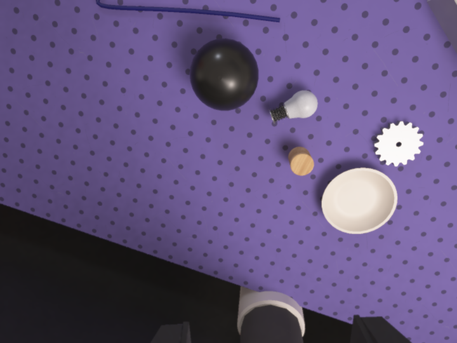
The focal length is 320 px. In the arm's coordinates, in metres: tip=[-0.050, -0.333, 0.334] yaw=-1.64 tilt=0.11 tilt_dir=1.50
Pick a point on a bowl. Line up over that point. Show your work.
Bowl: at (359, 201)
Where the gripper would land: (263, 124)
Offset right in the image ≈ 0.111 m
Offset up in the image ≈ -0.091 m
Image right, in the arm's axes = (cos(yaw), sin(yaw)) = (cos(-1.64), sin(-1.64)) = (-0.069, -0.998)
Image up, in the arm's axes = (-sin(yaw), cos(yaw)) = (0.998, -0.069)
Move = offset right · image right + offset up · image up = 0.111 · (-0.069, -0.998) + (-0.091) · (0.998, -0.069) = (-0.098, -0.104) m
Goal = tip + move = (-0.050, -0.333) + (-0.098, -0.104) = (-0.148, -0.437) m
Length of the move = √((-0.098)² + (-0.104)²) = 0.143 m
Lined up before moving (within 0.02 m)? 0.143 ≥ 0.02, so no
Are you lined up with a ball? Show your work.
Ball: at (224, 74)
Where the gripper would land: (263, 124)
Offset right in the image ≈ -0.035 m
Offset up in the image ≈ 0.058 m
Image right, in the arm's axes = (cos(yaw), sin(yaw)) = (cos(-1.64), sin(-1.64)) = (-0.069, -0.998)
Image up, in the arm's axes = (-sin(yaw), cos(yaw)) = (0.998, -0.069)
Move = offset right · image right + offset up · image up = -0.035 · (-0.069, -0.998) + 0.058 · (0.998, -0.069) = (0.060, 0.031) m
Goal = tip + move = (-0.050, -0.333) + (0.060, 0.031) = (0.010, -0.302) m
Length of the move = √(0.060² + 0.031²) = 0.068 m
Lined up (within 0.02 m)? 0.068 ≥ 0.02, so no
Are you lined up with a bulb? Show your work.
Bulb: at (296, 107)
Where the gripper would land: (263, 124)
Offset right in the image ≈ 0.032 m
Offset up in the image ≈ 0.022 m
Image right, in the arm's axes = (cos(yaw), sin(yaw)) = (cos(-1.64), sin(-1.64)) = (-0.069, -0.998)
Image up, in the arm's axes = (-sin(yaw), cos(yaw)) = (0.998, -0.069)
Move = offset right · image right + offset up · image up = 0.032 · (-0.069, -0.998) + 0.022 · (0.998, -0.069) = (0.020, -0.033) m
Goal = tip + move = (-0.050, -0.333) + (0.020, -0.033) = (-0.030, -0.366) m
Length of the move = √(0.020² + (-0.033)²) = 0.039 m
Lined up (within 0.02 m)? 0.039 ≥ 0.02, so no
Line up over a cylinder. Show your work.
Cylinder: at (300, 161)
Where the gripper would land: (263, 124)
Offset right in the image ≈ 0.037 m
Offset up in the image ≈ -0.033 m
Image right, in the arm's axes = (cos(yaw), sin(yaw)) = (cos(-1.64), sin(-1.64)) = (-0.069, -0.998)
Image up, in the arm's axes = (-sin(yaw), cos(yaw)) = (0.998, -0.069)
Move = offset right · image right + offset up · image up = 0.037 · (-0.069, -0.998) + (-0.033) · (0.998, -0.069) = (-0.035, -0.035) m
Goal = tip + move = (-0.050, -0.333) + (-0.035, -0.035) = (-0.085, -0.368) m
Length of the move = √((-0.035)² + (-0.035)²) = 0.049 m
Lined up before moving (within 0.02 m)? 0.049 ≥ 0.02, so no
